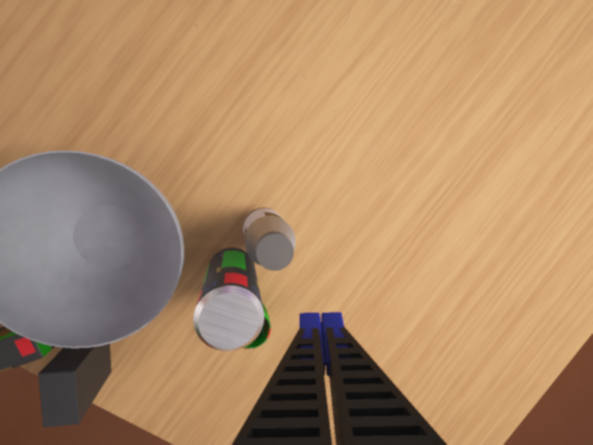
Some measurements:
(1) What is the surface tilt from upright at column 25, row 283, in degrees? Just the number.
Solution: 34
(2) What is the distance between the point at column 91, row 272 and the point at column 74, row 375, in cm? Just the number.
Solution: 10.3
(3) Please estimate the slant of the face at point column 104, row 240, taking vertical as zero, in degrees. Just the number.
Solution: 90
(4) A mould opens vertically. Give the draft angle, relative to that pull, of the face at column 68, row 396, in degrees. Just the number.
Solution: 90
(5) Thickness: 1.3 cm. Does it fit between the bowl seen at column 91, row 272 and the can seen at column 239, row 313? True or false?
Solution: true
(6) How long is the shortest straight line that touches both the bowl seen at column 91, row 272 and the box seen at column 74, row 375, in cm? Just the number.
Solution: 1.8
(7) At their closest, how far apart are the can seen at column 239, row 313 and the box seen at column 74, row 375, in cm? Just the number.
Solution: 12.2
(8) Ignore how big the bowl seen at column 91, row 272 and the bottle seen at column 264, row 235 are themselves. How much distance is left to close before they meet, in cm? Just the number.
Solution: 5.5
